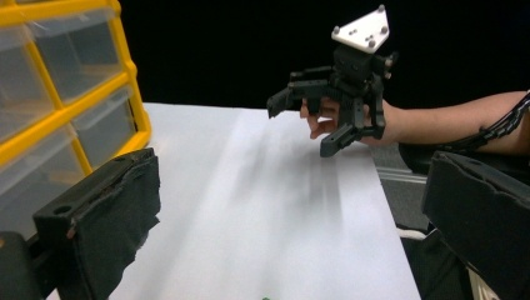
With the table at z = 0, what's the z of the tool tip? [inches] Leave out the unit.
7.0

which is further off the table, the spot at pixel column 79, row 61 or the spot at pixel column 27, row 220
spot at pixel column 79, row 61

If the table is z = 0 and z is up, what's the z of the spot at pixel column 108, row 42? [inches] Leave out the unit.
6.4

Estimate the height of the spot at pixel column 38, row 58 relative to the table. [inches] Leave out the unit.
6.7

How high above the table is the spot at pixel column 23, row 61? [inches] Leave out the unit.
6.8

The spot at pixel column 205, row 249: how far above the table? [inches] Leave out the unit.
0.0

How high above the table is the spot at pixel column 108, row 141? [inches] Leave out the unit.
1.9

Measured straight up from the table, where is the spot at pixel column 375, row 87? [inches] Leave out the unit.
5.2

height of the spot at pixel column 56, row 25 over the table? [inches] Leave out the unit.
7.7

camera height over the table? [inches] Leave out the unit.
9.7

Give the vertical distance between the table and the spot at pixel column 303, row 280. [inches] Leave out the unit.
0.0

